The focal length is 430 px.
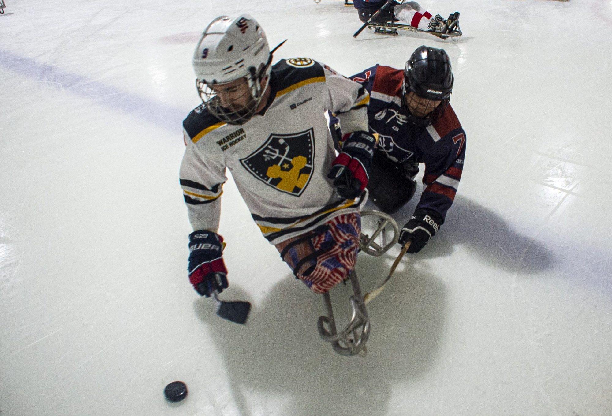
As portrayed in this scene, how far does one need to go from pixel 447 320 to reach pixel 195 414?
0.95m

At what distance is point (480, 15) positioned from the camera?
4906 mm

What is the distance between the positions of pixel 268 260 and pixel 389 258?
541 mm

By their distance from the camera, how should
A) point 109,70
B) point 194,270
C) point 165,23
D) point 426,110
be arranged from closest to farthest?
1. point 194,270
2. point 426,110
3. point 109,70
4. point 165,23

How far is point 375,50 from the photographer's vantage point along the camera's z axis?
4.12 metres

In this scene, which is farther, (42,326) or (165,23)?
(165,23)

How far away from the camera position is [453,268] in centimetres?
182

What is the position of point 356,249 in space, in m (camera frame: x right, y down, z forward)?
(0.19, 0.16, 1.60)

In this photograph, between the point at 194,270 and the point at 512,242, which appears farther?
the point at 512,242

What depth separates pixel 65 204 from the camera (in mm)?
2350

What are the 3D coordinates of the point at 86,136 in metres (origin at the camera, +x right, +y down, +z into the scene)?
(-1.53, -0.50, 2.98)

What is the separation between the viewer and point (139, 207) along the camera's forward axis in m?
2.28

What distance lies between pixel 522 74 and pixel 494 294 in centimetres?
243

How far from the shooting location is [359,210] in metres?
1.73

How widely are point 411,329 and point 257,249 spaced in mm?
783

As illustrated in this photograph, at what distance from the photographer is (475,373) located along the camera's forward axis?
1.44 m

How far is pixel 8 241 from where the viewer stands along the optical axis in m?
2.12

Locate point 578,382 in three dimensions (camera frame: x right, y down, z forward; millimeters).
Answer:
(888, 569, 1394)

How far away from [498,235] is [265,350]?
1171 mm

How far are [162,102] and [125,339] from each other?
2.22 metres

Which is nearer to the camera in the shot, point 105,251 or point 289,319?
point 289,319

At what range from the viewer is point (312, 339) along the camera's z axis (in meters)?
1.58

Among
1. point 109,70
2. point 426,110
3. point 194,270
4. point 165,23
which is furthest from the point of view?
point 165,23
